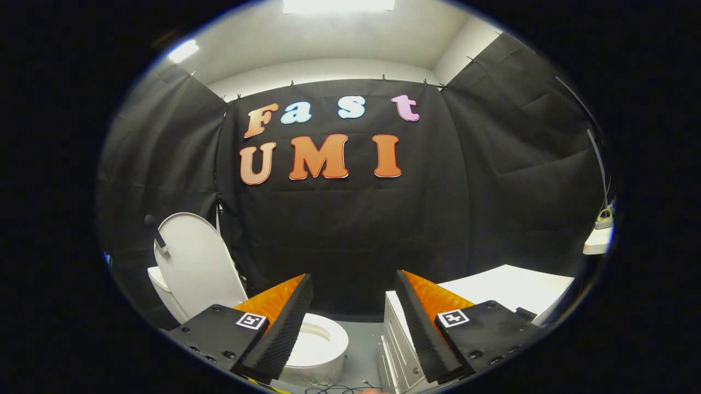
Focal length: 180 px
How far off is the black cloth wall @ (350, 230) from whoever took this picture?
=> Approximately 113.3 cm.
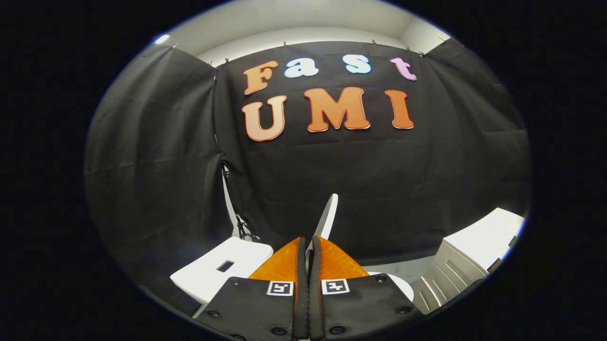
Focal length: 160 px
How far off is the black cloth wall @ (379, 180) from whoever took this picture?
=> Approximately 93.6 cm.
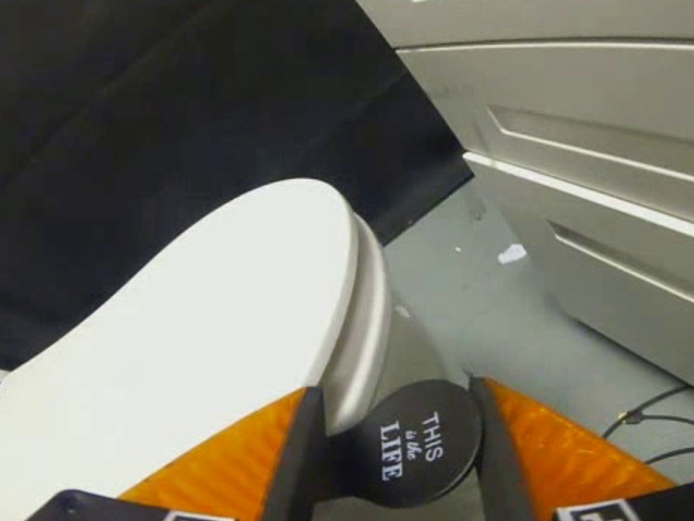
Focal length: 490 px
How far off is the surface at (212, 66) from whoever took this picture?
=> Approximately 71.4 cm.
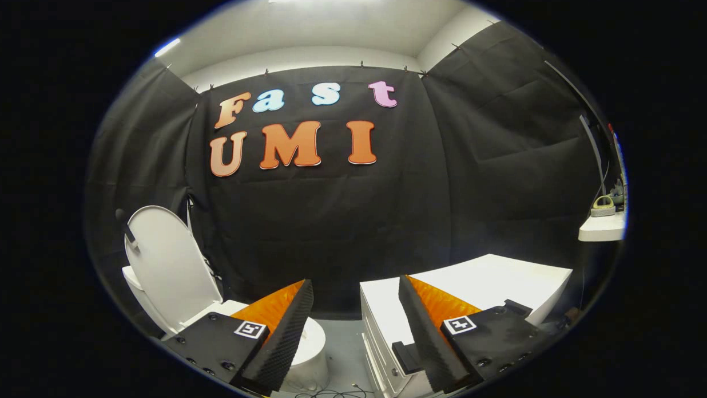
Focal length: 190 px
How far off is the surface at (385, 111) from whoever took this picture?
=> Approximately 115.5 cm.
